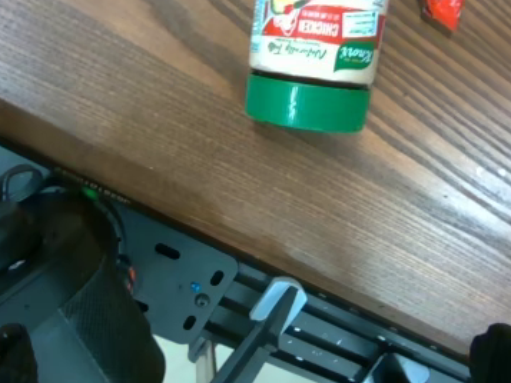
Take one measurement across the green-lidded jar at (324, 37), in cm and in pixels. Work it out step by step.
True size: about 6.3 cm
Edges: (253, 27), (379, 46)
Size in pixels = sqrt((379 - 253)^2 + (46 - 27)^2) = 127 px
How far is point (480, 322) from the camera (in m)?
0.364
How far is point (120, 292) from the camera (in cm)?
15.4
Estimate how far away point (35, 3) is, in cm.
25.1
